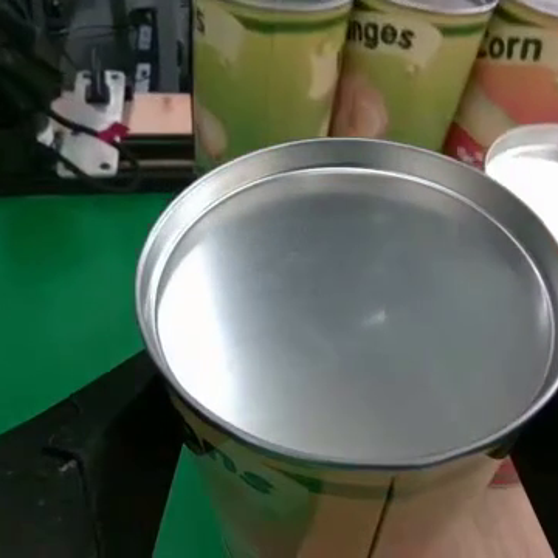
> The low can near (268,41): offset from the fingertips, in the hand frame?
24 mm left; 71 mm up; 111 mm forward
